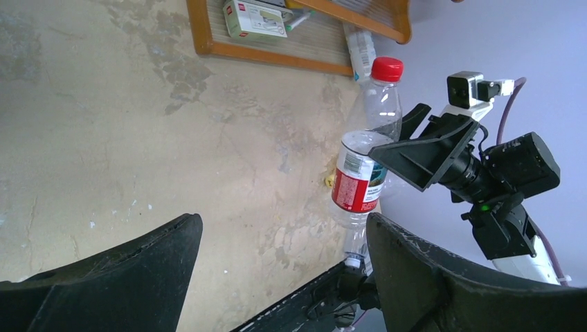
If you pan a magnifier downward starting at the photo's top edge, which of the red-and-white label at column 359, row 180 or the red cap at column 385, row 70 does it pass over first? The red cap
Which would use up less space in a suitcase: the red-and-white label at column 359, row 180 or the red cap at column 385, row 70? The red cap
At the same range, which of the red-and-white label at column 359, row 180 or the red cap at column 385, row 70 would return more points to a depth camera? The red-and-white label
